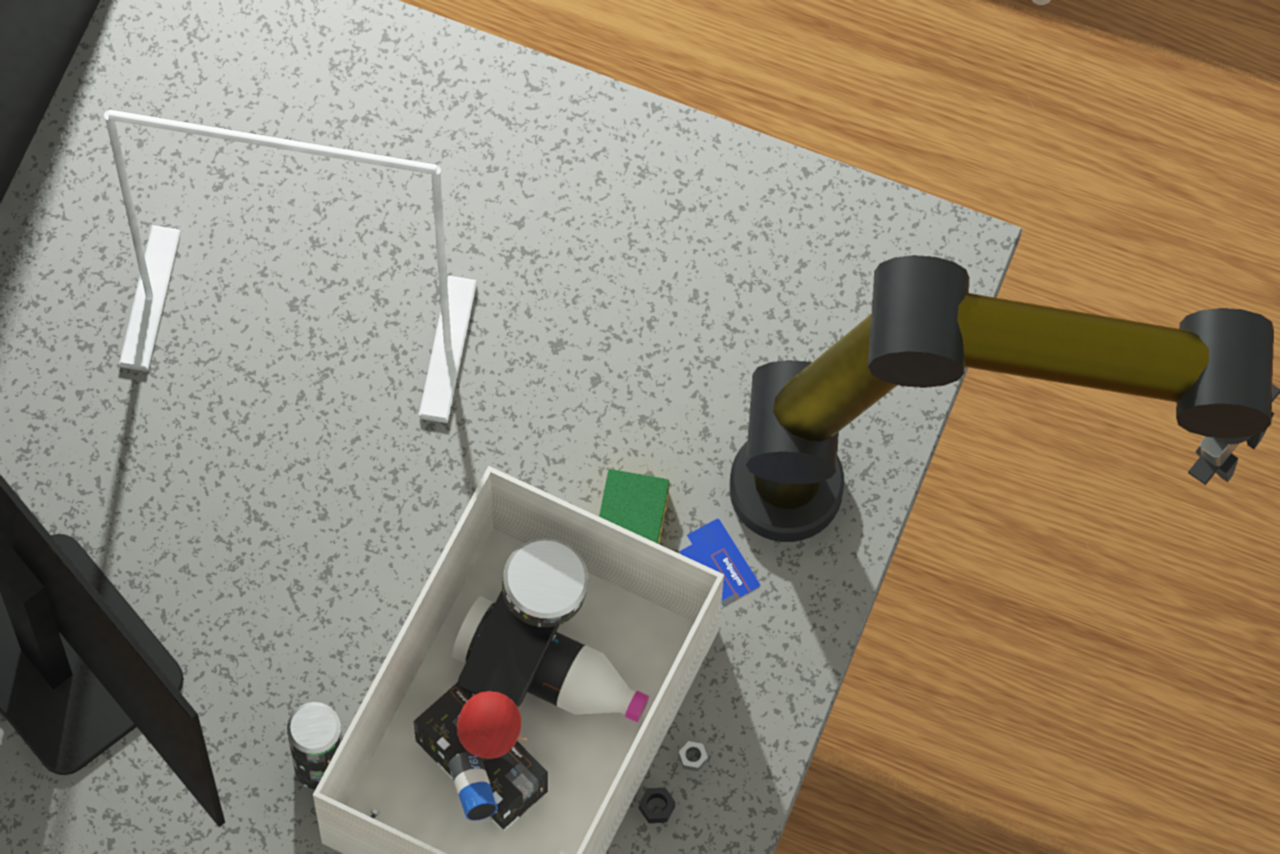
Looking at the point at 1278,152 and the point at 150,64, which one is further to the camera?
the point at 1278,152

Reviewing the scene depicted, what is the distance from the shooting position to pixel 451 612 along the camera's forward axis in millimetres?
4699

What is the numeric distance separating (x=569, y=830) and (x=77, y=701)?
1.694 feet

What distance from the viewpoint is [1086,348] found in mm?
4304

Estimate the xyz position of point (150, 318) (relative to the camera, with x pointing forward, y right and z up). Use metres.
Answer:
(4.802, -0.512, 0.113)

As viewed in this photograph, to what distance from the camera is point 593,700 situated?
4611 mm

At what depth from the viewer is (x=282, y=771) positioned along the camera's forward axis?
15.217 ft

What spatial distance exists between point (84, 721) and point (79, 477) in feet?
0.880

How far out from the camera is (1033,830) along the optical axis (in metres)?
5.379

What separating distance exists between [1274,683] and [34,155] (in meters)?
1.620

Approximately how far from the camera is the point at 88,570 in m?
4.703

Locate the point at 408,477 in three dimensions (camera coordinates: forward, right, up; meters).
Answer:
(4.755, -0.240, -0.052)

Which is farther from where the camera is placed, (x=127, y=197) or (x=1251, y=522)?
(x=1251, y=522)

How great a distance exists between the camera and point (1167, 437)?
18.243 feet

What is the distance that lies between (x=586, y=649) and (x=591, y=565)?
10.5 cm

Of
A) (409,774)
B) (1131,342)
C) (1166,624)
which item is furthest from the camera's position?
(1166,624)

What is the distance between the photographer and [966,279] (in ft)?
14.136
